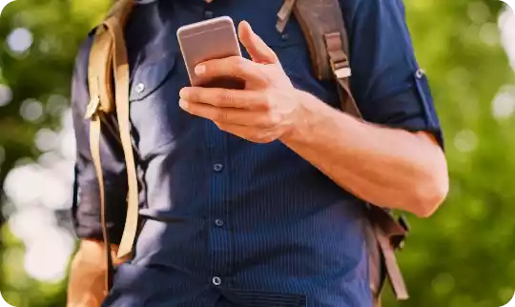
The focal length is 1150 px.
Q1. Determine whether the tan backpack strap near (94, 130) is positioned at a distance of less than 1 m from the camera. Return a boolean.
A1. False

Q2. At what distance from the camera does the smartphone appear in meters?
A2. 1.39 m

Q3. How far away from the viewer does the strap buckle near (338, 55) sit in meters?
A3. 1.56 m

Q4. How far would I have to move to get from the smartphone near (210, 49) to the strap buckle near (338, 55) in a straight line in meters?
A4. 0.24 m

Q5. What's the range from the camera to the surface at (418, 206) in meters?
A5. 1.57 m

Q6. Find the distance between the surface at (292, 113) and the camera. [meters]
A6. 1.44 m

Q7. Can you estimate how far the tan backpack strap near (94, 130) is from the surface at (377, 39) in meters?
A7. 0.44 m

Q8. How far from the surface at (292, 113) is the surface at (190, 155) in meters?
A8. 0.21 m

